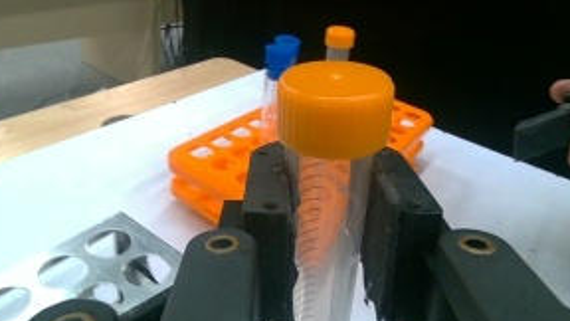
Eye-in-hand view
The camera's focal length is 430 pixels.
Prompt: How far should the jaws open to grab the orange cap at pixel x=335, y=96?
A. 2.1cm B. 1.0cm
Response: A

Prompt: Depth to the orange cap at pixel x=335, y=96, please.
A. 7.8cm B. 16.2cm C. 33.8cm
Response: A

